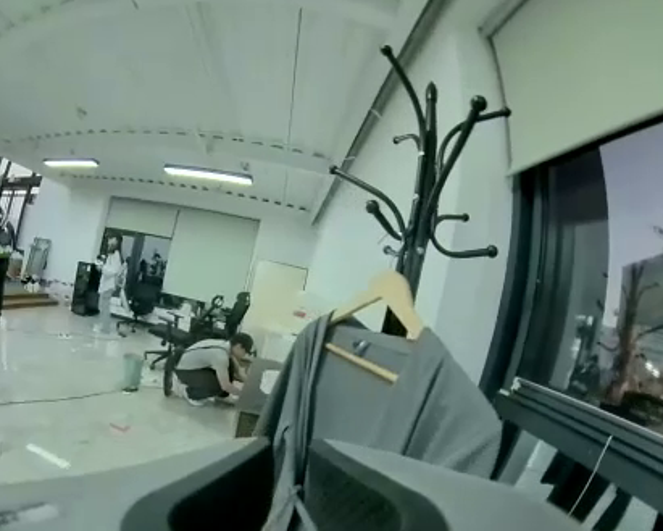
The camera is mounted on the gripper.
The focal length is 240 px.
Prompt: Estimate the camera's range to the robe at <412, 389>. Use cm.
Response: around 28.1 cm

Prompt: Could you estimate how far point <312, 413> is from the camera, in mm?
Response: around 423 mm

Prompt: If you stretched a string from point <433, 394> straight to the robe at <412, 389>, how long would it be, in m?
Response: around 0.028 m

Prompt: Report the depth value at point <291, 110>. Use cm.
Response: around 220.2 cm

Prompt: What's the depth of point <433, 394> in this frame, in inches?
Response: around 10.4 in

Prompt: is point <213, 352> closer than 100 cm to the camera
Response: no

